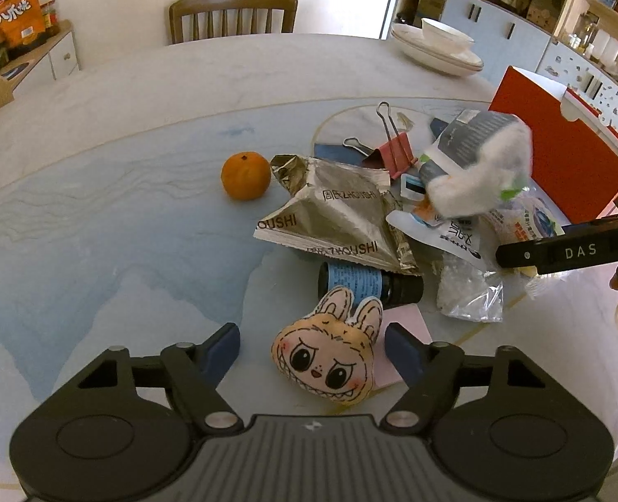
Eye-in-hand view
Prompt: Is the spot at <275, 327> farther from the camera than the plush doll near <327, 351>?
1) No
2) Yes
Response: 2

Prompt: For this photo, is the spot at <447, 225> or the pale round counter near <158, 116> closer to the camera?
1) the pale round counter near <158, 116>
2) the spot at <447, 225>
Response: 2

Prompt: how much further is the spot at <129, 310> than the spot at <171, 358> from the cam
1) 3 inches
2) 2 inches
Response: 1

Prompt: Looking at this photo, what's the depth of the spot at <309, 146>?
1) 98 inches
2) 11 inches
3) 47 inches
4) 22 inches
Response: 2

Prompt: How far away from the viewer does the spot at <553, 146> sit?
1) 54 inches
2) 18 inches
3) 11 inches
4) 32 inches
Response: 3

